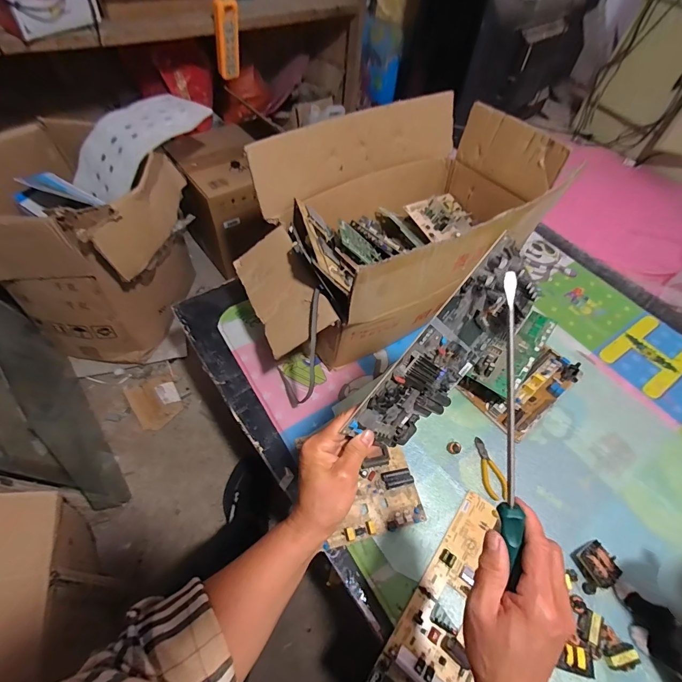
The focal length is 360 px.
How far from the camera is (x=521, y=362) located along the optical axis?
27.24 inches

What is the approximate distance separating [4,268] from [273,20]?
1.018 metres

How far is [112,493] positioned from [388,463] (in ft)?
1.987

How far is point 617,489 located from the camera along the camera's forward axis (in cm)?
62.4

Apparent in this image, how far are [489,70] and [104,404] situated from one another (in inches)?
61.80

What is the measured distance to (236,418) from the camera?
665 mm

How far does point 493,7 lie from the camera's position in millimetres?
1043

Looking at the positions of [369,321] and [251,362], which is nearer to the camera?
[369,321]

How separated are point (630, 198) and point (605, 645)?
1.394 m

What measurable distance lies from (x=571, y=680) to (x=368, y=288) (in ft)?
1.928

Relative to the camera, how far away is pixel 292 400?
26.83 inches

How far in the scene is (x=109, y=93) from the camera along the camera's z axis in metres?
1.113

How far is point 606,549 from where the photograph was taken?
558 millimetres

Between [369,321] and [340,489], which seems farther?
[369,321]

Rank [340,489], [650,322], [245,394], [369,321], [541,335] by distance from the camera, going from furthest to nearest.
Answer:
[650,322] → [541,335] → [245,394] → [369,321] → [340,489]

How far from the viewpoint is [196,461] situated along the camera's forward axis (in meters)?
0.877

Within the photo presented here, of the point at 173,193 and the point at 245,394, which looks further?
the point at 173,193

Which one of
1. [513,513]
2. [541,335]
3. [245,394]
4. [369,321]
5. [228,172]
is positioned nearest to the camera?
[513,513]

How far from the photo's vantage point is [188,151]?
3.697 ft

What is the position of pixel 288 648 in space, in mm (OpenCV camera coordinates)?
(-103, 597, 695)

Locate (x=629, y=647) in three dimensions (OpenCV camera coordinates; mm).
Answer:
(391, 416, 485)

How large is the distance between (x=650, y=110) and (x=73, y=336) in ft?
6.656

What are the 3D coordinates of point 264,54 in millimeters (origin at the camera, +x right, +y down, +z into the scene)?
(-279, -1048, 1308)
